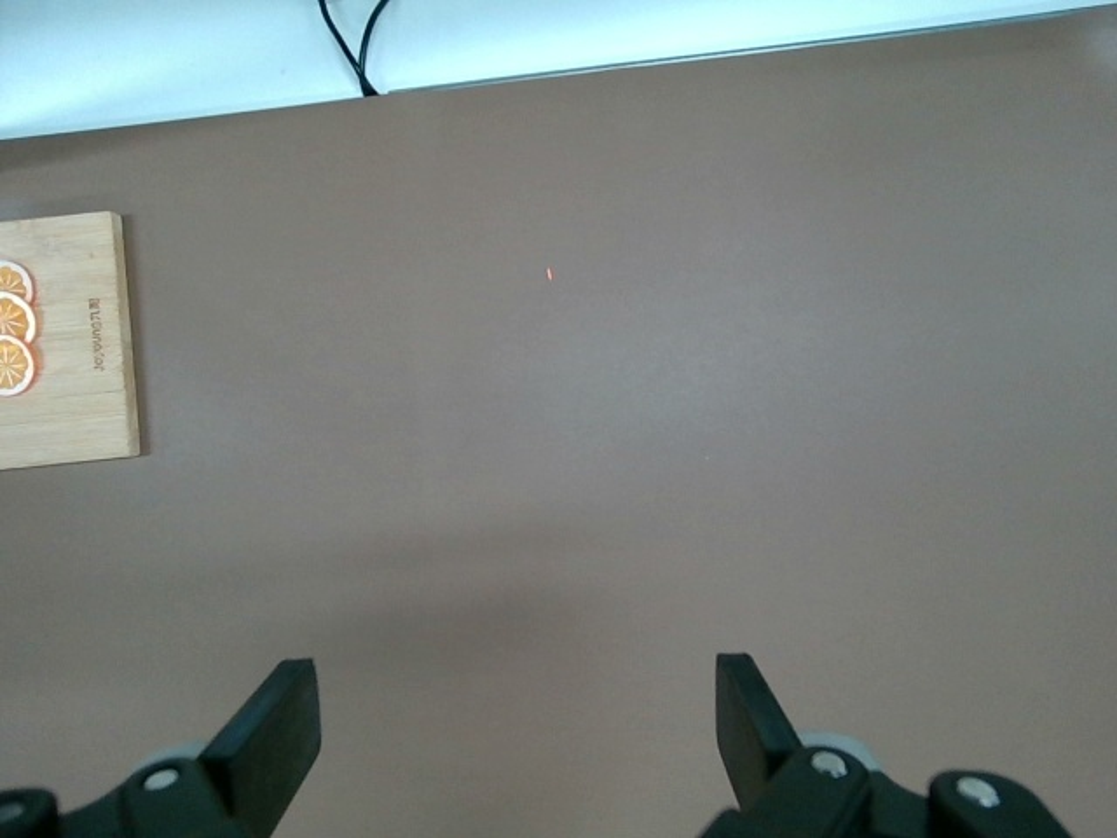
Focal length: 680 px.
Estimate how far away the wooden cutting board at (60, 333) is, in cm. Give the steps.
True size ~ 23.6 cm
Edges: (51, 218), (70, 461)
Apparent size = sqrt((70 - 51)**2 + (461 - 218)**2) = 244 px
Distance = focal length * true size / apparent size = 680 * 23.6 / 244 = 65.8 cm
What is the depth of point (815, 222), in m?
0.635
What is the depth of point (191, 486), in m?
0.647
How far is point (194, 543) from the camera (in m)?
0.646
